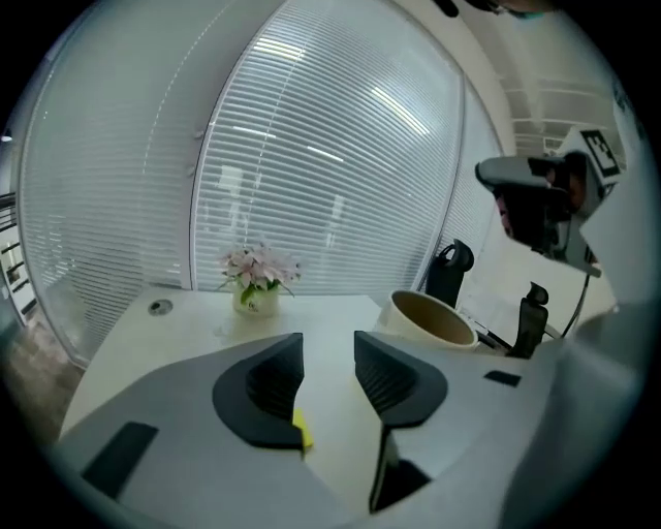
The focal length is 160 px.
**From the camera, how far is the surface at (387, 228)? Answer in a sentence.**
The surface at (387, 228) sits about 62.6 cm away.

**How far is the surface at (294, 321) from where the picture was taken? Answer in a sentence.**
The surface at (294, 321) sits about 41.1 cm away.

**From this vantage point, how far off is the surface at (228, 234)? Tell me briefly.**
About 38.5 cm from the camera.

**Which one is less deep in the scene, the surface at (388, 136) or the surface at (346, 373)? Tell me briefly.**
Should be the surface at (346, 373).

**how far away is the surface at (441, 297) from the camera in this shot
Answer in a sentence.**
Its depth is about 77.2 cm.

